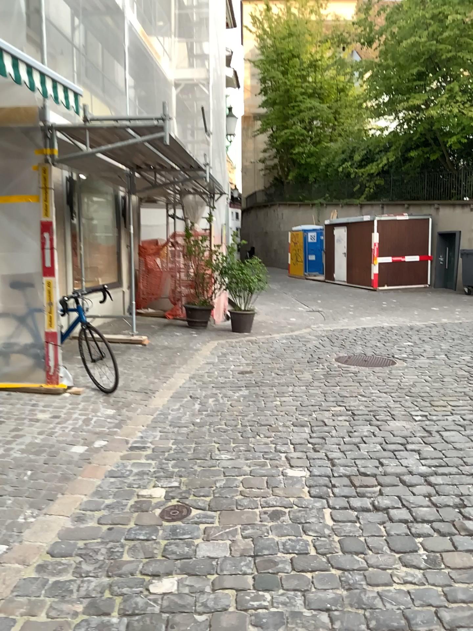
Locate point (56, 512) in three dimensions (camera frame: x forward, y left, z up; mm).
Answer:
(2818, 970, -1067)

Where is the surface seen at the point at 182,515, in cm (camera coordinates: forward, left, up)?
(280, 29, -107)

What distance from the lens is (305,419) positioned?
4.27 meters

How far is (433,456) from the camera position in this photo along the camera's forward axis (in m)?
3.48

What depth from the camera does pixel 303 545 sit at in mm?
2514

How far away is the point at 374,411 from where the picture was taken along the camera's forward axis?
4441mm

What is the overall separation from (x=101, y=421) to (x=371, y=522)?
2298 mm

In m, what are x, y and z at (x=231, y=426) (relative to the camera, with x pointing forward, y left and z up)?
(4.11, 0.05, -0.88)

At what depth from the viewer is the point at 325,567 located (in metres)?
2.34

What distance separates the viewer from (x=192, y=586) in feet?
7.31

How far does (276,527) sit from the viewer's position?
8.76 feet

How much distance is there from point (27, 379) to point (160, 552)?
2983mm

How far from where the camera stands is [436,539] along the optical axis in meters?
2.53

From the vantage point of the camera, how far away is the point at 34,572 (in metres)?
2.33

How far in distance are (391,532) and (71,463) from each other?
2.00 metres
